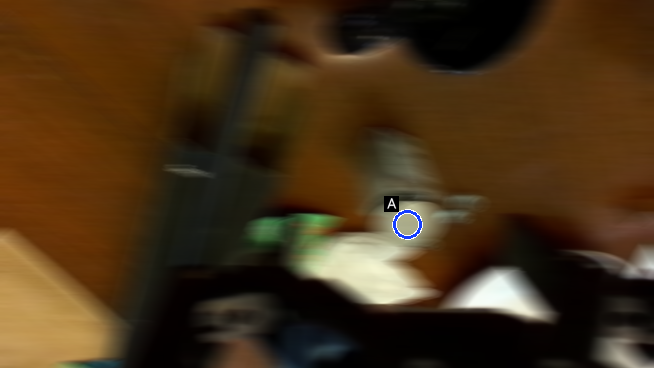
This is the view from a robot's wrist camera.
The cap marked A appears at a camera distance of twenty-seven centimetres.
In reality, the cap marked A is four centimetres wide.
